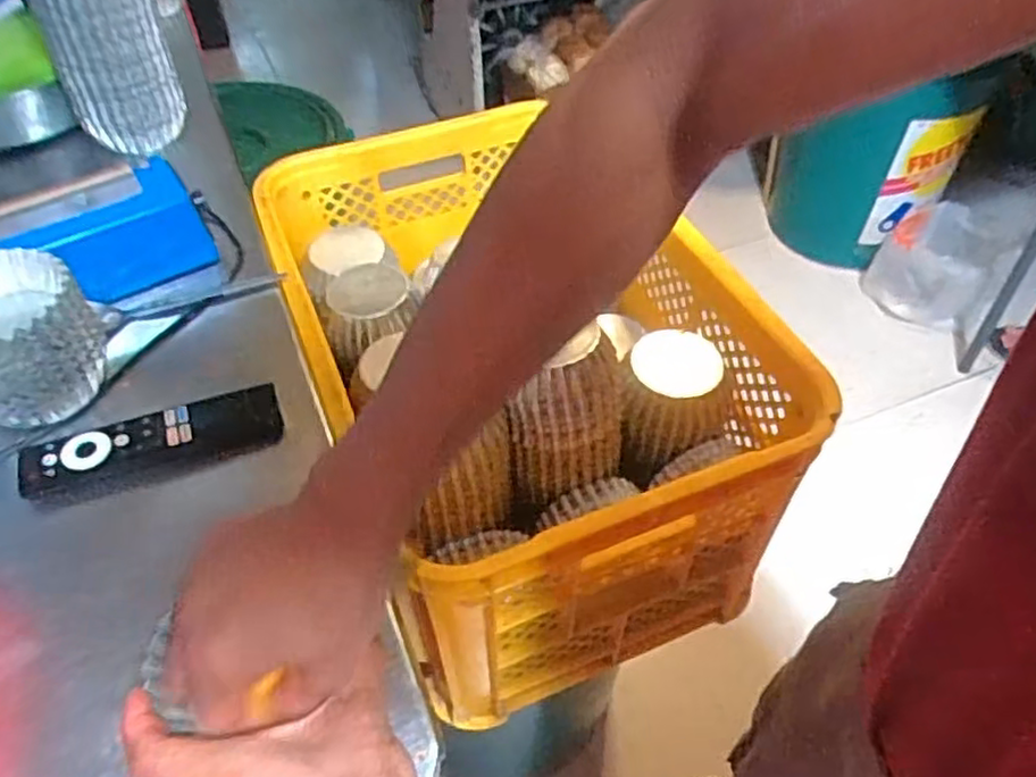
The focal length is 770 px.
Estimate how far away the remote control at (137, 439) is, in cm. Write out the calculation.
Opposite edges: (18, 484), (281, 414)
True size across the view ≈ 18.6 cm
Size in pixels = √((281 − 18)² + (484 − 414)²) = 272 px
Distance from the camera = focal length × true size / size in pixels = 770 × 18.6 / 272 = 52.7 cm
